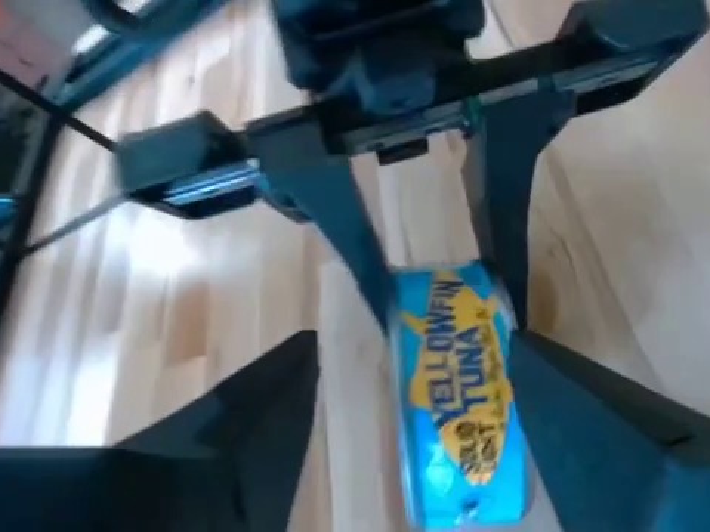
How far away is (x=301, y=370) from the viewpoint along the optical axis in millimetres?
87

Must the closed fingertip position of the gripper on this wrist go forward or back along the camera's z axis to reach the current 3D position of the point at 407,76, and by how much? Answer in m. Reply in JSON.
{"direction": "forward", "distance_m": 0.026}

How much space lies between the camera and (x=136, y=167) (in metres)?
0.142

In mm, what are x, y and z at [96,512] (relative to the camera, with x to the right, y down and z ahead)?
(-20, 19, 37)

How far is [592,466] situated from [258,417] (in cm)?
5.2

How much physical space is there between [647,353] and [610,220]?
0.190ft

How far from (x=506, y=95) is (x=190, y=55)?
441mm

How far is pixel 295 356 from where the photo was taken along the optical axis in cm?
8.9

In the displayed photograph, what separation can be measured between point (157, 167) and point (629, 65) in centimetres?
14.1

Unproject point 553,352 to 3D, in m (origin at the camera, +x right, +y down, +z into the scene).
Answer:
(0.038, 0.017, 0.090)

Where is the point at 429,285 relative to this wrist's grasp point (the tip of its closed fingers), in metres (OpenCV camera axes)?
(0.007, -0.014, 0.032)

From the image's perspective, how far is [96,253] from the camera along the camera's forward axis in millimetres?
426

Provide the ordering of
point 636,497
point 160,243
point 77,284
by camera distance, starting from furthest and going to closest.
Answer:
point 77,284 > point 160,243 > point 636,497

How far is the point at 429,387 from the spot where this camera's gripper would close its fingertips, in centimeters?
1.8

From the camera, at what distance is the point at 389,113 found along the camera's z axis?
0.476 feet

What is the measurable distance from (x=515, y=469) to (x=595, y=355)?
8.3cm

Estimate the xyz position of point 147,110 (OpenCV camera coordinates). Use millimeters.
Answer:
(-209, -157, 491)

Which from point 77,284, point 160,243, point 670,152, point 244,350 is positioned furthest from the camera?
point 77,284

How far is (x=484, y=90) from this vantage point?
0.459 ft

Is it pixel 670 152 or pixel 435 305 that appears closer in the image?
pixel 435 305

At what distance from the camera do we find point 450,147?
26.0cm

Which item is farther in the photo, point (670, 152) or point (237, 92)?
point (237, 92)

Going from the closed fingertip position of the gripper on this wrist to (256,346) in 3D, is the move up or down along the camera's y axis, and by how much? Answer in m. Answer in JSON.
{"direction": "down", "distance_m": 0.026}

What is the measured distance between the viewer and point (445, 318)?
0.437ft

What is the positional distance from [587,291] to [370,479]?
4.83 inches

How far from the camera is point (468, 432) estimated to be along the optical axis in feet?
0.387

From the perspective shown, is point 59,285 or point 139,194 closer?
point 139,194
